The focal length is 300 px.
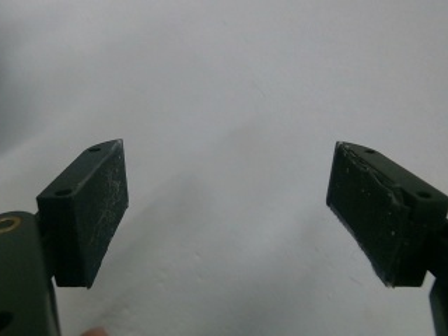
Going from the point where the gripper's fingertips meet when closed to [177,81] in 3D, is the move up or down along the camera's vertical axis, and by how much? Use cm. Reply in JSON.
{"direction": "up", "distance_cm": 4.2}

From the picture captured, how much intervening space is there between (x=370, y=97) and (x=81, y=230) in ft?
0.561

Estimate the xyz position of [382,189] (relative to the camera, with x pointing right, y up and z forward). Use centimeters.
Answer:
(4.2, -0.6, 8.2)

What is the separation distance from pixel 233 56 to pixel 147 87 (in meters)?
0.052

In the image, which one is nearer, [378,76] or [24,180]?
[24,180]

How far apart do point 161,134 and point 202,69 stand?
4.6cm

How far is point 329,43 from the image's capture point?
189mm

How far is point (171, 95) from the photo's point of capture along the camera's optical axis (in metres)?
0.161

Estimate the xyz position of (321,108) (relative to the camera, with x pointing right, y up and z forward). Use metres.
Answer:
(0.054, 0.033, 0.173)

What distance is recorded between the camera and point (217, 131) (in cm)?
15.9

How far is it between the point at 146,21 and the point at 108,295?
147 millimetres

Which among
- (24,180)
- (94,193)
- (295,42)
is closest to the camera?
(94,193)

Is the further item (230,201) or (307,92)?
(307,92)

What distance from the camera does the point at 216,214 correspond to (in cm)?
14.5

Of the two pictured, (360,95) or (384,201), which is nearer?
(384,201)

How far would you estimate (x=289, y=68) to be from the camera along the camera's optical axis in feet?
0.585

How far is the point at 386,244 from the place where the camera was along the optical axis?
81mm

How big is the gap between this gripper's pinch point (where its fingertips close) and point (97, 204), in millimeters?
45

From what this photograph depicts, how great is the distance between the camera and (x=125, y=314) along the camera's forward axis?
125 millimetres

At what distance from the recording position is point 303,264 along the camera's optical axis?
0.473 ft

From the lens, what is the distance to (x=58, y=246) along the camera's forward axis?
7.3 centimetres

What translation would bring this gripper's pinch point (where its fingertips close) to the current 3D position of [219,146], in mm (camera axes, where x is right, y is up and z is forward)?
(-2, 7, 48)

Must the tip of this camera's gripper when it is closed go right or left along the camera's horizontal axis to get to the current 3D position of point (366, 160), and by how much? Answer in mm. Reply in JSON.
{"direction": "right", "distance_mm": 43}

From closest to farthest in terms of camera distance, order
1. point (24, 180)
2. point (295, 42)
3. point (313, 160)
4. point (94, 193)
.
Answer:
point (94, 193) → point (24, 180) → point (313, 160) → point (295, 42)

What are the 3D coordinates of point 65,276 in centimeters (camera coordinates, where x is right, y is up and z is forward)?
(-4.1, -2.8, 7.5)

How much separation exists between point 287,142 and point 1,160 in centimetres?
14.1

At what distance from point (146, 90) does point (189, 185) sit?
57 mm
